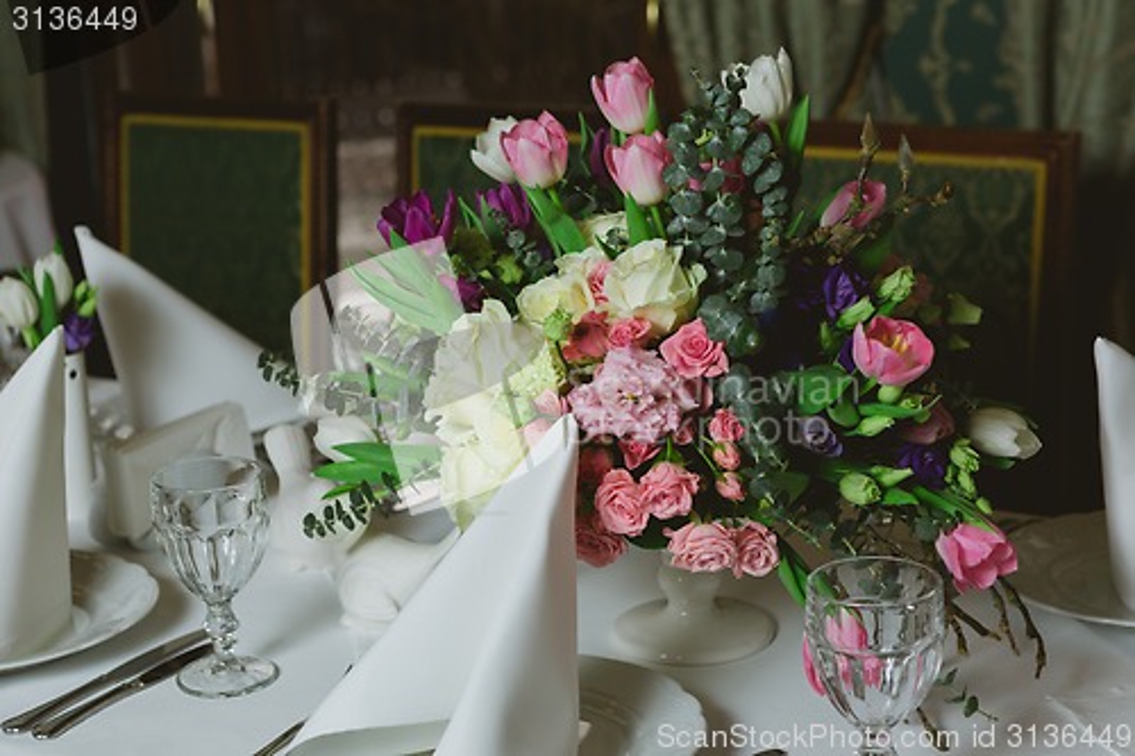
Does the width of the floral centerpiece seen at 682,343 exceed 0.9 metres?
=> No.
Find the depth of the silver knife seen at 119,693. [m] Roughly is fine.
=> 1.6
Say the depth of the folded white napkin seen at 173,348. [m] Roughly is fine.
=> 2.1
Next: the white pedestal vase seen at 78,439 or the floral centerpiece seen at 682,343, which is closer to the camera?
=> floral centerpiece
